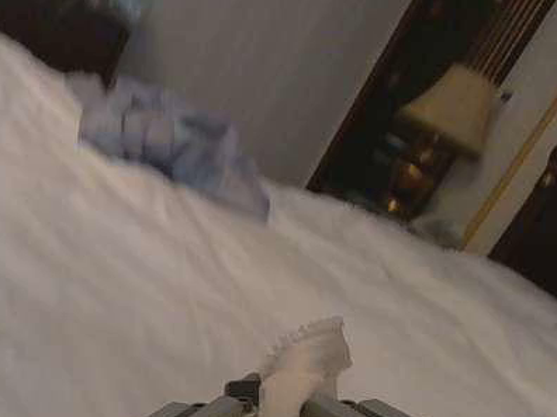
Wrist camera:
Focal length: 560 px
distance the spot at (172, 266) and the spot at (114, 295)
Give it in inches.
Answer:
4.5 inches
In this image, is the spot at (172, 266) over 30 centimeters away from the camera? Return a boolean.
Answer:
True
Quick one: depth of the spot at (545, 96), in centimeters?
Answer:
256.4 centimeters
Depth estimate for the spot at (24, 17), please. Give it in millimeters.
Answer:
2606 millimeters
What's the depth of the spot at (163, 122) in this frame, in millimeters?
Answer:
1014 millimeters
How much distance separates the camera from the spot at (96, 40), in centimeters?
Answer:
275.3 centimeters
